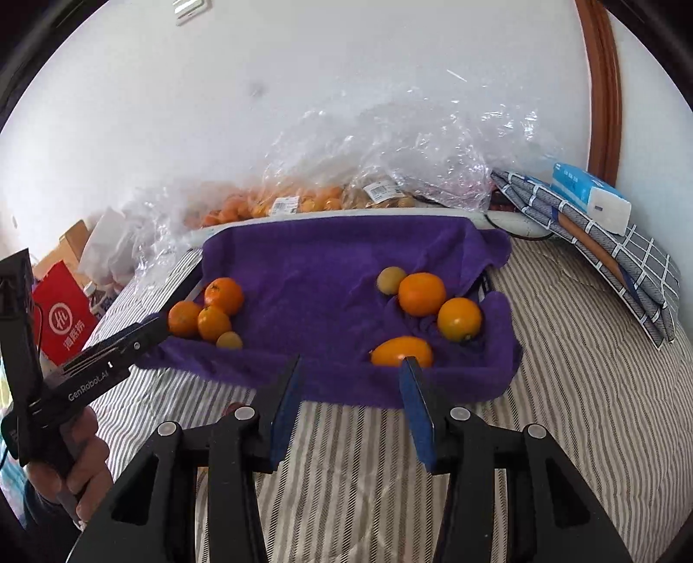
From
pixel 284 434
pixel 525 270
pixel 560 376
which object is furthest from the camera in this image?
pixel 525 270

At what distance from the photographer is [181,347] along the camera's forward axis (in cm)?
20.0

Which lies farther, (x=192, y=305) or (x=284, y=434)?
(x=192, y=305)

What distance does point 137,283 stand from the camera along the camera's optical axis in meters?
0.322

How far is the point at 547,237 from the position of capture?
0.280m

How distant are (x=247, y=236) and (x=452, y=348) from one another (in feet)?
0.975

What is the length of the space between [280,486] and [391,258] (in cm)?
23.8

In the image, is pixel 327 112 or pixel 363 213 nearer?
pixel 363 213

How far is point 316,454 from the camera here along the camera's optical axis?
15.5cm

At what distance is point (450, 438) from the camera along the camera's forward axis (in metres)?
0.068

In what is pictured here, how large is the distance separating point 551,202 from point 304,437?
13.89 inches

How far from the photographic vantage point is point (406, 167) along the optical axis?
1.125 feet

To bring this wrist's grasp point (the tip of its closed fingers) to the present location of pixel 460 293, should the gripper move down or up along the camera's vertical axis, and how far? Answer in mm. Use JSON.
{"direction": "up", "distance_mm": 38}

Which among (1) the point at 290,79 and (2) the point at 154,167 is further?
(2) the point at 154,167

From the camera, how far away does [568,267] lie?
0.250 metres

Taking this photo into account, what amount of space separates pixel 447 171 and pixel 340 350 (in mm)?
274

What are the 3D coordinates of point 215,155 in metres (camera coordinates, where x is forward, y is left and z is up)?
(0.447, 0.281, 0.289)

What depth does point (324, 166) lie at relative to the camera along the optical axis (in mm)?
412

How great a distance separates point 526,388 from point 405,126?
1.262ft

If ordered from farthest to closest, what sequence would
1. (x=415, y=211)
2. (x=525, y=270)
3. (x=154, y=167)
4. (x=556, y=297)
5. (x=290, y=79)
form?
1. (x=154, y=167)
2. (x=290, y=79)
3. (x=415, y=211)
4. (x=525, y=270)
5. (x=556, y=297)

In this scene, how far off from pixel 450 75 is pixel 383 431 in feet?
1.309

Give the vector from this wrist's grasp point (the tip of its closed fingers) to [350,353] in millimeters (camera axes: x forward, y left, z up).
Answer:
(80, 2, -10)

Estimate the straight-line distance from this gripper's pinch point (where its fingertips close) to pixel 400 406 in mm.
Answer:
66

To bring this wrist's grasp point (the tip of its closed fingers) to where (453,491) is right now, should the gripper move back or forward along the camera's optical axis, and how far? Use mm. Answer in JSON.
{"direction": "back", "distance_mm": 82}

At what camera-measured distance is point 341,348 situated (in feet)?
0.702

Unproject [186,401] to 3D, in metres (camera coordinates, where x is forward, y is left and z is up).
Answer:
(0.194, 0.149, -0.096)

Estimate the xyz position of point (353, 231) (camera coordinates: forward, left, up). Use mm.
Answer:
(318, -2, 77)
